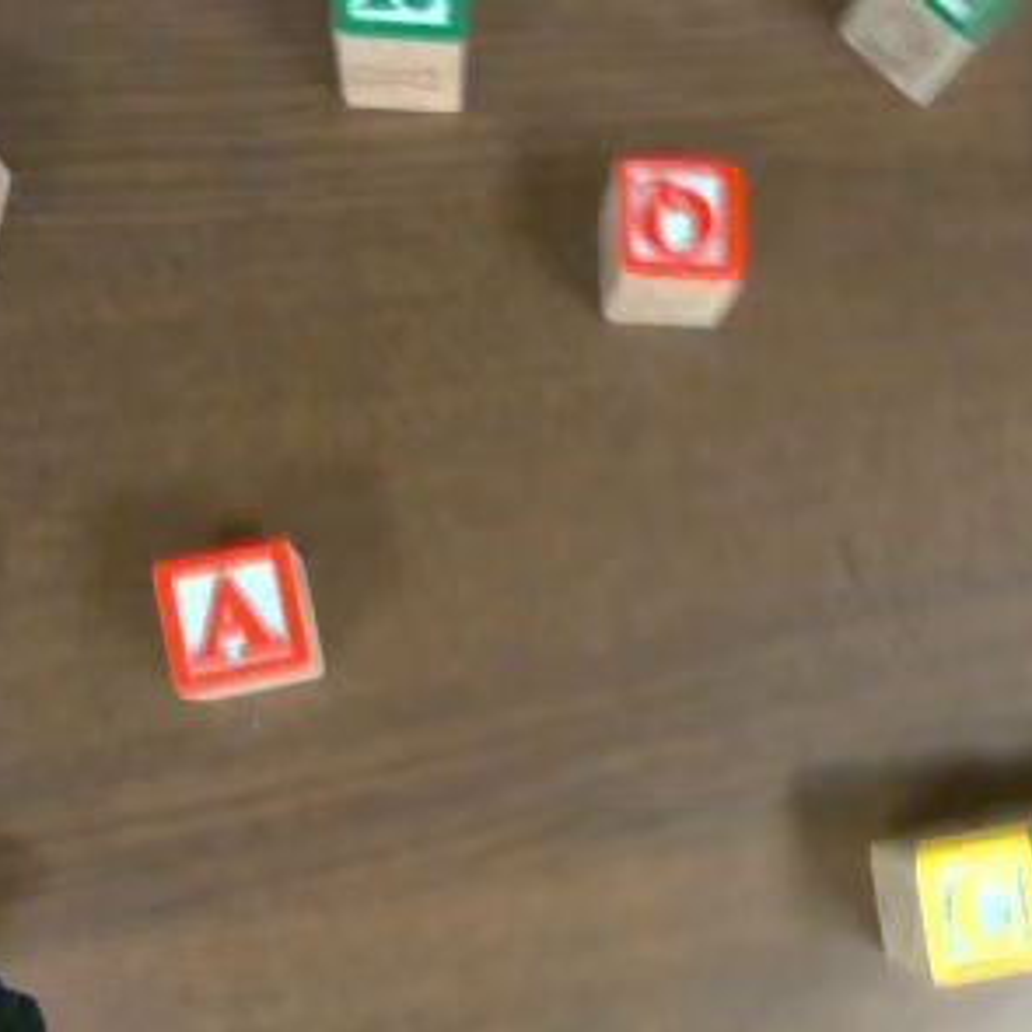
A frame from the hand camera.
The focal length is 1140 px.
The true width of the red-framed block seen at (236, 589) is 32 millimeters.
